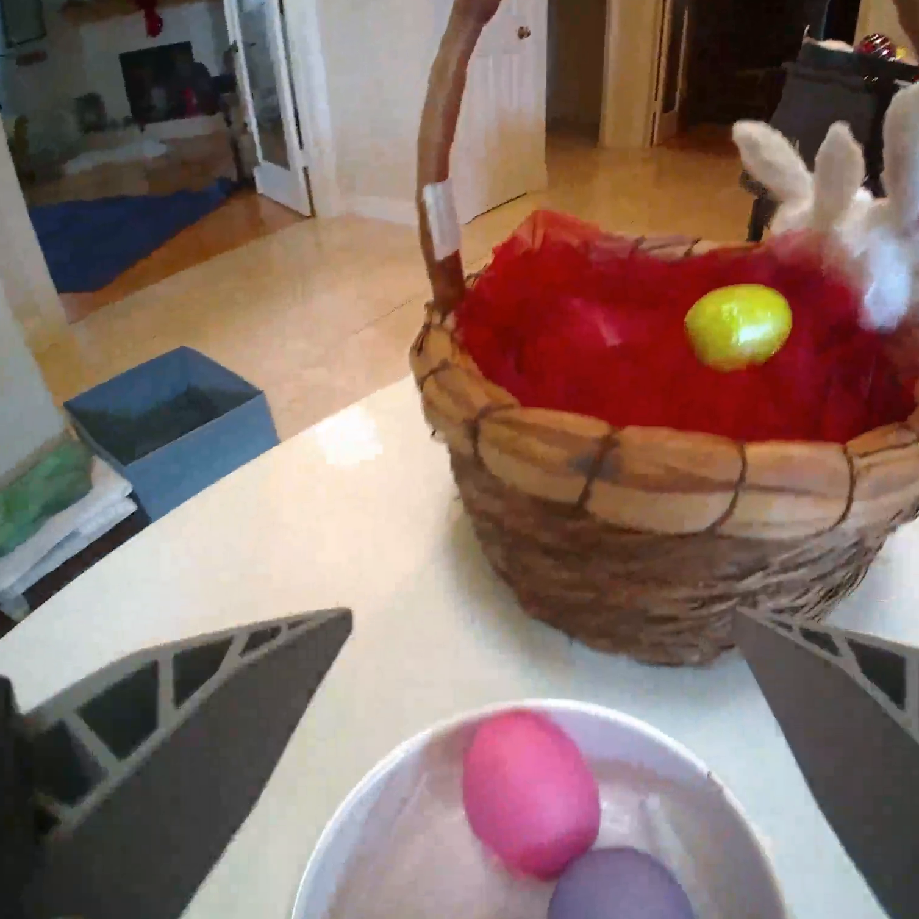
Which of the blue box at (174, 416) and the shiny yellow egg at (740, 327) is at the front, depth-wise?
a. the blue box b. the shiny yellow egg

b. the shiny yellow egg

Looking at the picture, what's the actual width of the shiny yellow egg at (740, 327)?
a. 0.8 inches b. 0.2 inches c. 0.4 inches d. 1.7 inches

d. 1.7 inches

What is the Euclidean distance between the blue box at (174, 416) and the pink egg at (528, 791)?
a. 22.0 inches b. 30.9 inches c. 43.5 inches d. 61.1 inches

d. 61.1 inches

